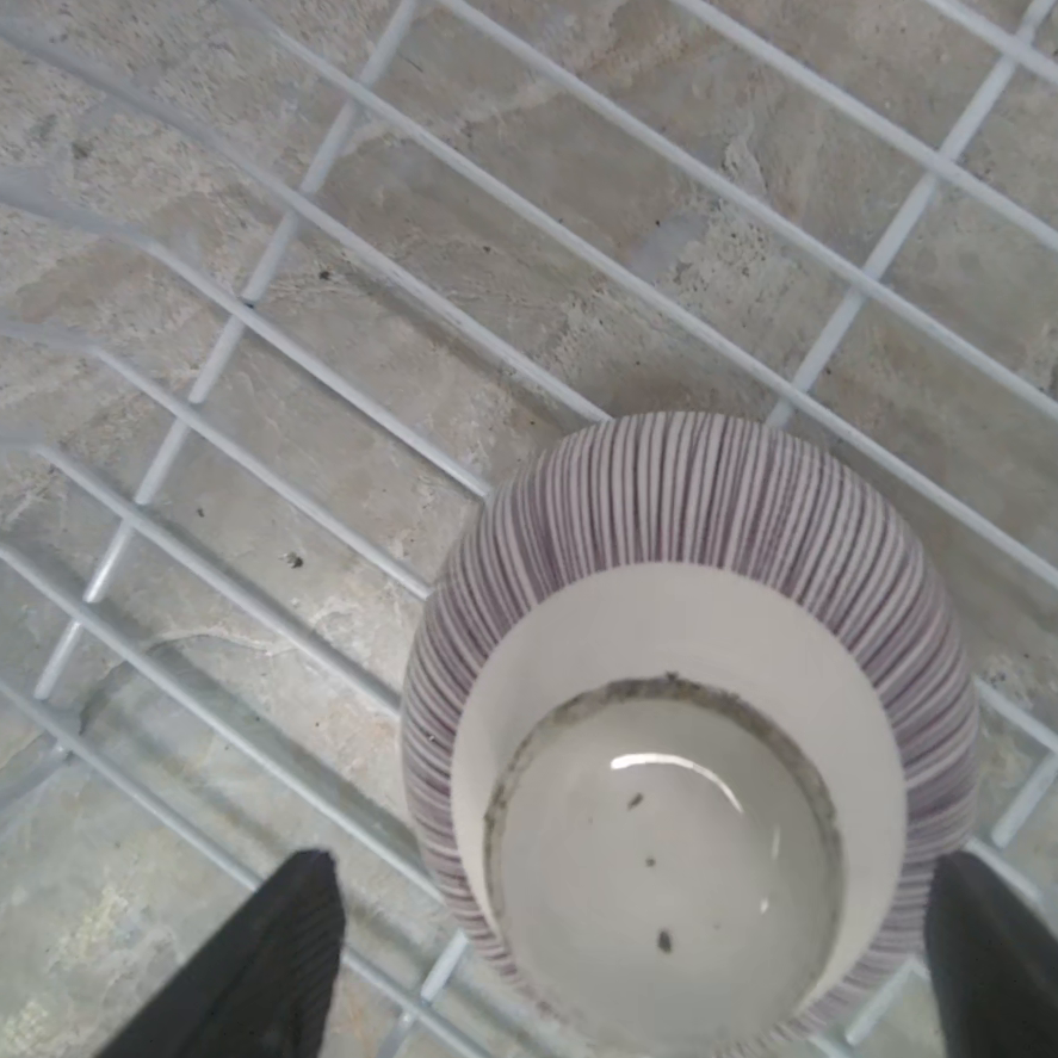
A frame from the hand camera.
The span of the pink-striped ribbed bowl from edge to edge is 92 millimetres.
